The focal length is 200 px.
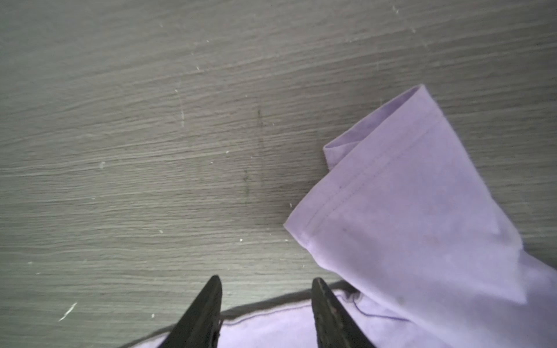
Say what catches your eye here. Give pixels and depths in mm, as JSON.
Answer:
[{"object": "lilac sleeve", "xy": [406, 210], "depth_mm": 102}]

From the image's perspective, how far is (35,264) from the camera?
17.6 centimetres

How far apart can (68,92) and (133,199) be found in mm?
112

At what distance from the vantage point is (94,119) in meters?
0.17

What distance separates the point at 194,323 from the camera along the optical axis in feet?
0.21

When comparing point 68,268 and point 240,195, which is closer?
point 240,195

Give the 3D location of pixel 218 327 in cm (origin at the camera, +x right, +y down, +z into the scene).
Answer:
(-2.1, 6.3, 8.7)

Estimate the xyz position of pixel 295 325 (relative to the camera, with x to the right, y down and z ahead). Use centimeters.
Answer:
(2.1, 9.6, 13.4)

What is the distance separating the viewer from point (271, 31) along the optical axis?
0.477 feet

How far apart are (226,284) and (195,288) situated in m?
0.03

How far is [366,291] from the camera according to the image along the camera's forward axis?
0.352ft

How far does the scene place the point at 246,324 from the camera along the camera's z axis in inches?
5.50

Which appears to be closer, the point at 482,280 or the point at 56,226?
the point at 482,280

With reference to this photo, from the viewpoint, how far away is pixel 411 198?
0.332 feet

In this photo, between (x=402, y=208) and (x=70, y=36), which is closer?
(x=402, y=208)

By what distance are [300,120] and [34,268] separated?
0.26 m

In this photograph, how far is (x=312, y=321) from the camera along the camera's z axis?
0.436 feet

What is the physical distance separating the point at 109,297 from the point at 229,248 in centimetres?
11.3
